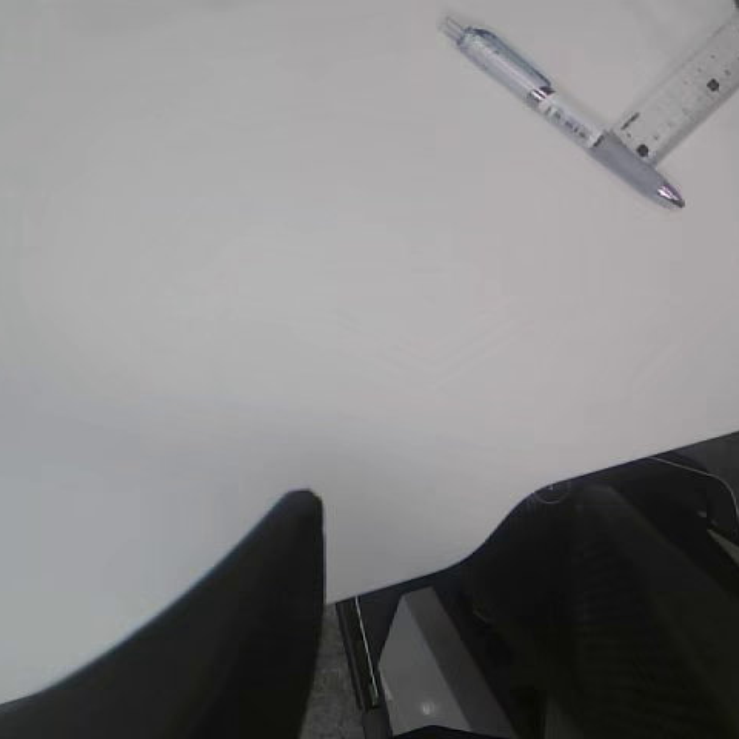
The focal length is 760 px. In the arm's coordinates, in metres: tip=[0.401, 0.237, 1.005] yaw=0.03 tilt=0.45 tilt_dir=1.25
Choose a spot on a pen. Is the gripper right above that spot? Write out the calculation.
Pen: at (482, 46)
Spot straight below the gripper: (359, 440)
Error right in the image ≈ 0.056 m
Error up in the image ≈ 0.190 m
Image right, in the arm's axes = (cos(yaw), sin(yaw)) = (cos(0.03), sin(0.03)) = (1.000, 0.030)
Image up, in the arm's axes = (-sin(yaw), cos(yaw)) = (-0.030, 1.000)
Move = error right × image right + error up × image up = 0.056 × (1.000, 0.030) + 0.190 × (-0.030, 1.000) = (0.050, 0.192) m
Target = tip + move = (0.401, 0.237) + (0.050, 0.192) = (0.451, 0.429) m
Length of the move = √(0.050² + 0.192²) = 0.198 m
Lined up (within 0.02 m)? 0.198 ≥ 0.02, so no
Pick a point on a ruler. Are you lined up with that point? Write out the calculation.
Ruler: at (687, 99)
Spot straight below the gripper: (359, 440)
Error right in the image ≈ 0.164 m
Error up in the image ≈ 0.175 m
Image right, in the arm's axes = (cos(yaw), sin(yaw)) = (cos(0.03), sin(0.03)) = (1.000, 0.030)
Image up, in the arm's axes = (-sin(yaw), cos(yaw)) = (-0.030, 1.000)
Move = error right × image right + error up × image up = 0.164 × (1.000, 0.030) + 0.175 × (-0.030, 1.000) = (0.159, 0.180) m
Target = tip + move = (0.401, 0.237) + (0.159, 0.180) = (0.560, 0.417) m
Length of the move = √(0.159² + 0.180²) = 0.240 m
Lined up (within 0.02 m)? 0.240 ≥ 0.02, so no
